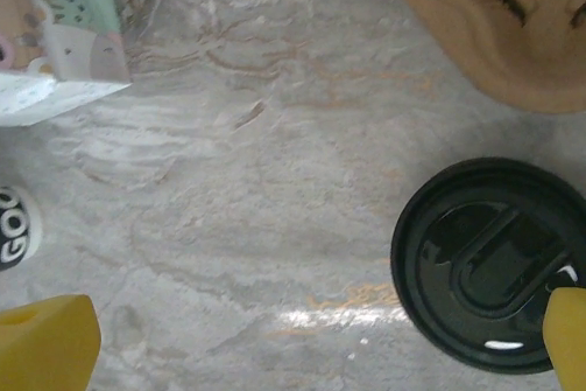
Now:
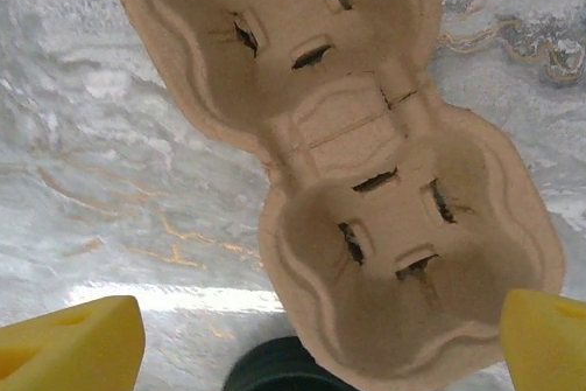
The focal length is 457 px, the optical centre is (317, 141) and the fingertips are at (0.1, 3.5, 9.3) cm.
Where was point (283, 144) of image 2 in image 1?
out of view
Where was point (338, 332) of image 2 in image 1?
[500, 51]
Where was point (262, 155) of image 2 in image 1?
out of view
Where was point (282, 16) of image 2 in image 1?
out of view
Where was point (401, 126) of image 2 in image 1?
out of view
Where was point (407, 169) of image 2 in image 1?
out of view
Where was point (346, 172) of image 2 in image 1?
out of view
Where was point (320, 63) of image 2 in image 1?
out of view
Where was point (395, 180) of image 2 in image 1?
out of view
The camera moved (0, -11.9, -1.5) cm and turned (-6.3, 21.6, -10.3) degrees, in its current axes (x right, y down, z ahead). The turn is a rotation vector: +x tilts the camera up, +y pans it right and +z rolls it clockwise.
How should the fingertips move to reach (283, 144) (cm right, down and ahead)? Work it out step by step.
In image 1: out of view, so can't triangulate
Depth ≈ 17.7 cm
Right of the camera = (x - centre x) × depth / focal length = (283 - 317) × 17.7 / 457 = -1.3 cm
Down from the camera = (y - centre y) × depth / focal length = (144 - 141) × 17.7 / 457 = 0.1 cm
Offset = (right, down, depth) - fingertips = (-1.3, 0.1, 17.7) - (0.1, 3.5, 9.3) = (-1.4, -3.4, 8.4) cm
If I closed now, would that point be between the fingertips? no
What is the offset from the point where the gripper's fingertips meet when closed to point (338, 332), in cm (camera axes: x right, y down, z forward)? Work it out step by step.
In image 1: (500, 51)
Lens distortion: small
Corrected for the turn = (500, 51) rotated by (6.3, -21.6, 10.3) degrees = (338, 24)
Disparity in y = 24 - 332 = -308 px
Pixels from centre = 24 - 141 = -117 px
Depth = (focal length × move down - pixels from centre × move ahead) / disparity = (457 × (-11.9) - (-117) × (-1.5)) / (-308) = (-5438.3 - 175.5) / (-308) = -5613.8 / (-308) = 18.2 cm
Right of the camera = (x - centre x) × depth / focal length = (338 - 317) × 18.2 / 457 = 0.8 cm
Down from the camera = (y - centre y) × depth / focal length = (332 - 141) × 18.2 / 457 = 7.6 cm
Offset = (right, down, depth) - fingertips = (0.8, 7.6, 18.2) - (0.1, 3.5, 9.3) = (0.7, 4.1, 8.9) cm
If I closed now, would that point be between the fingertips? no
